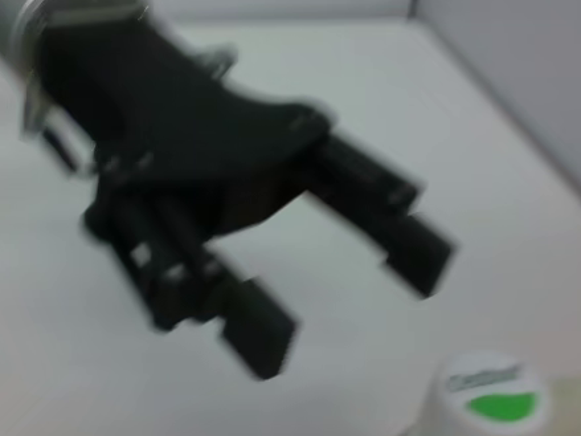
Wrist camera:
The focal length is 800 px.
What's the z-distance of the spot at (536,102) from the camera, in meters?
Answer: That's 0.684 m.
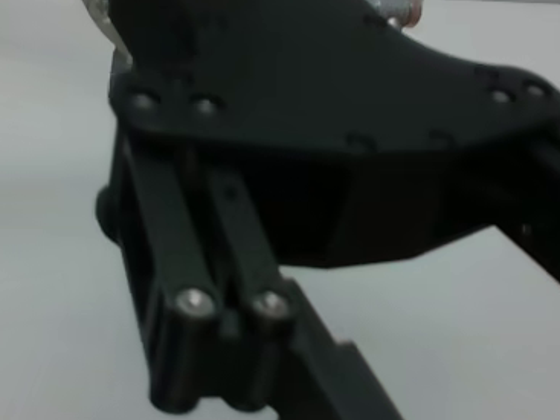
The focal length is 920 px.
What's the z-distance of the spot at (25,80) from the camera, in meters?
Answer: That's 0.605 m.
